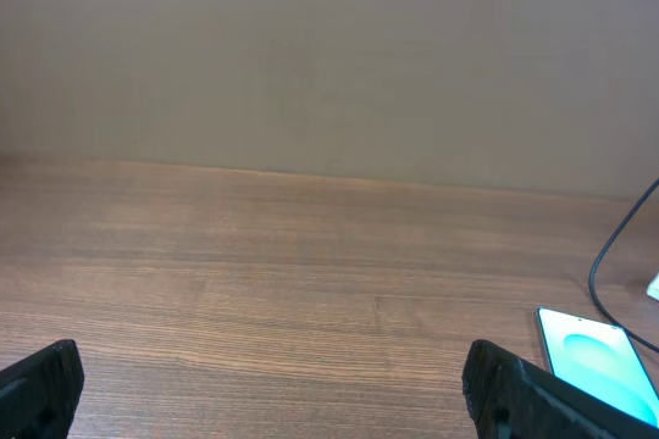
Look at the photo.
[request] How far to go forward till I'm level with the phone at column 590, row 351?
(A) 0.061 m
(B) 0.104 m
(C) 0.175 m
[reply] (C) 0.175 m
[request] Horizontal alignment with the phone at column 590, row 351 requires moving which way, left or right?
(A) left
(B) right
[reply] (B) right
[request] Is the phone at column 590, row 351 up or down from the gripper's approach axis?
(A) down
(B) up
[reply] (A) down
